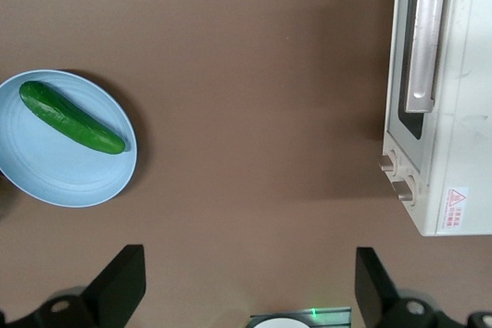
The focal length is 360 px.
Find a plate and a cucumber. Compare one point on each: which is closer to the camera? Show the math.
Plate: pixel (56, 170), depth ≈ 57.4 cm
Cucumber: pixel (45, 101), depth ≈ 50.3 cm
Comparison: 50.3 < 57.4
Answer: cucumber
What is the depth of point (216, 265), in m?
0.660
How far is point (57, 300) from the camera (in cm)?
9.4
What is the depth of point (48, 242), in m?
0.631
